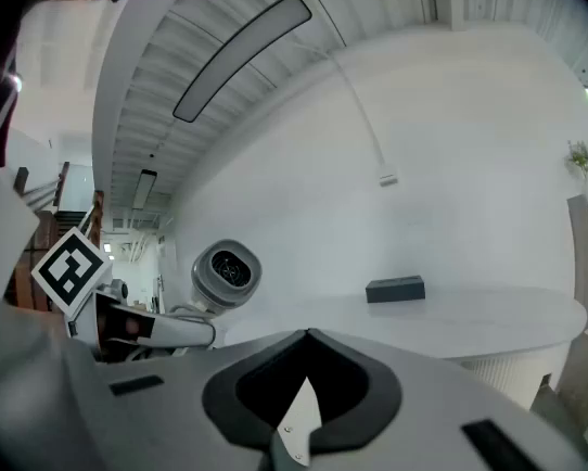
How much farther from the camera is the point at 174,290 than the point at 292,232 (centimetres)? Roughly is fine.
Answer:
From the camera, the point at 174,290 is more distant than the point at 292,232 by 135 cm.
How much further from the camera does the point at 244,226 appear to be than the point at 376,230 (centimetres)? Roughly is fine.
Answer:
From the camera, the point at 244,226 is more distant than the point at 376,230 by 58 cm.
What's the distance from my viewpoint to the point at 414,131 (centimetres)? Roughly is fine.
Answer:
The point at 414,131 lies at roughly 65 cm from the camera.
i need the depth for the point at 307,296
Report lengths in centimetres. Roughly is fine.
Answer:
Along the camera's viewing axis, the point at 307,296 is 96 cm out.
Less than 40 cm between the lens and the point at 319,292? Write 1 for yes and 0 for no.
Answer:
0
